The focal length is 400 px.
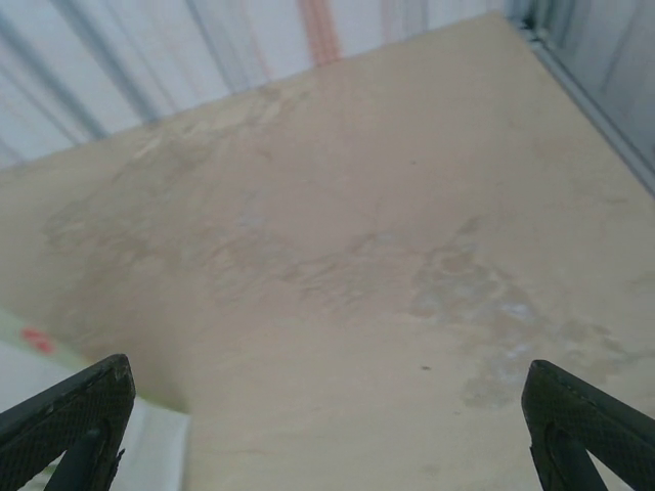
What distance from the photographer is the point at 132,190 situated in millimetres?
521

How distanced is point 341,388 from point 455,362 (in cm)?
9.7

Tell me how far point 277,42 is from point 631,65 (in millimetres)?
412

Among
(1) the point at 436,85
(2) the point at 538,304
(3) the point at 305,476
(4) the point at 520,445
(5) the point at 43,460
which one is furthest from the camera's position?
(1) the point at 436,85

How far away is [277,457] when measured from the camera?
32.1cm

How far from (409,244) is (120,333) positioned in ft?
1.010

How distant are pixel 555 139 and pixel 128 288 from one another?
0.483m

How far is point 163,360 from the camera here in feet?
1.267

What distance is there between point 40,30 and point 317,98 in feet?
1.096

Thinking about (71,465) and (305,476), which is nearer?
(71,465)

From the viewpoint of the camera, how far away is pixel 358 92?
0.522 metres

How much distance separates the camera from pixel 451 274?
0.367 metres

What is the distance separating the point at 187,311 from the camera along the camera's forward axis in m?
0.409

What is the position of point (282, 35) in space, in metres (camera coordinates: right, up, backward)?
(-0.055, 0.271, -0.523)

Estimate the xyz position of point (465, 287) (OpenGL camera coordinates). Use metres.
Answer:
(0.125, -0.040, -0.358)

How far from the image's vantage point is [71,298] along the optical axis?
1.481ft

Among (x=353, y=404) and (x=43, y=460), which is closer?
(x=43, y=460)

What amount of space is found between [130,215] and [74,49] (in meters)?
0.214

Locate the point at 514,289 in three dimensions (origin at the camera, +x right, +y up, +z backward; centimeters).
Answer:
(16.4, -4.1, -34.7)

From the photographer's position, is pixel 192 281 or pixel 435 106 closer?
pixel 192 281

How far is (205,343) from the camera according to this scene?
38.6cm

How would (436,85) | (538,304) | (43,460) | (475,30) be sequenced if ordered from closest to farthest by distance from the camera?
(43,460), (538,304), (436,85), (475,30)

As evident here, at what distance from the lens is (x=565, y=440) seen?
0.083 m
